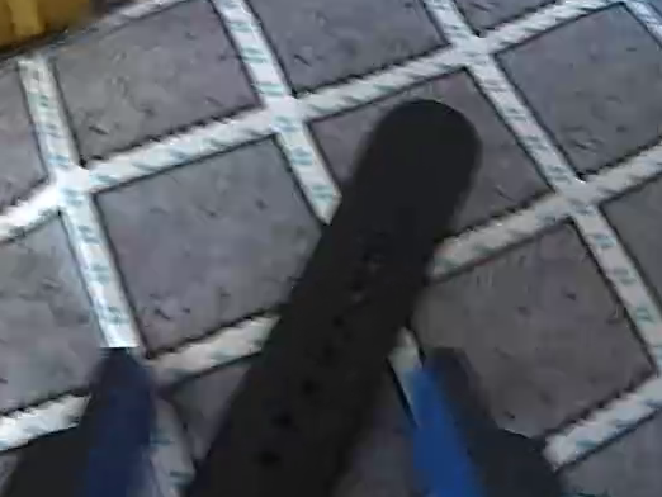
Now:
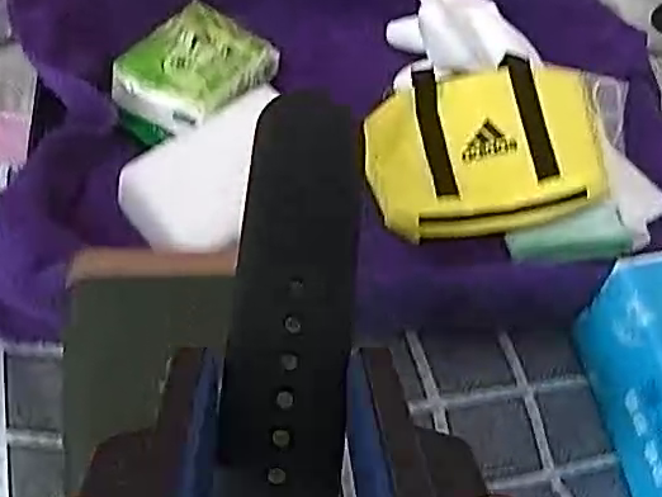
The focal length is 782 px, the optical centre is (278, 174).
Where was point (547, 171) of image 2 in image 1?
out of view
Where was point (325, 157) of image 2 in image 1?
moved
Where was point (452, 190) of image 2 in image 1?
out of view
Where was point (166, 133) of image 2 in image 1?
out of view
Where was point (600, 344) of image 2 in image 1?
out of view
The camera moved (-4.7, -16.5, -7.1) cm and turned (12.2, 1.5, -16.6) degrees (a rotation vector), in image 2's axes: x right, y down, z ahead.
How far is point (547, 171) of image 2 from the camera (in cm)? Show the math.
Same point in image 1: out of view, so can't triangulate
Depth ≈ 33.7 cm
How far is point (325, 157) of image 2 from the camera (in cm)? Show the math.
Same point in image 1: it moved, so can't triangulate
Depth ≈ 14.5 cm
